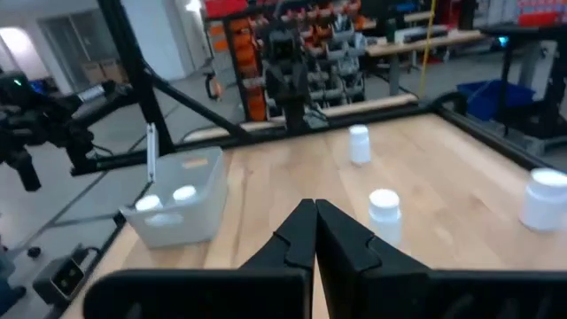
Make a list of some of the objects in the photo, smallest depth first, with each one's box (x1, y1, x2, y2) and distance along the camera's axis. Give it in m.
white plastic bottle: [520, 168, 567, 231], 0.352 m
white plastic bottle: [369, 189, 402, 246], 0.364 m
white plastic bottle: [135, 195, 163, 212], 0.455 m
white plastic bottle: [173, 185, 197, 204], 0.465 m
white plastic bottle: [349, 125, 371, 165], 0.576 m
red plastic bin: [518, 12, 559, 27], 1.697 m
orange storage bin: [315, 26, 331, 38], 2.435 m
orange storage bin: [354, 15, 367, 30], 2.492 m
blue plastic bin: [457, 80, 535, 121], 2.516 m
orange storage bin: [229, 19, 250, 32], 2.611 m
orange storage bin: [209, 25, 224, 36], 2.757 m
orange storage bin: [213, 39, 229, 52], 2.864 m
cardboard box: [82, 62, 105, 84], 4.992 m

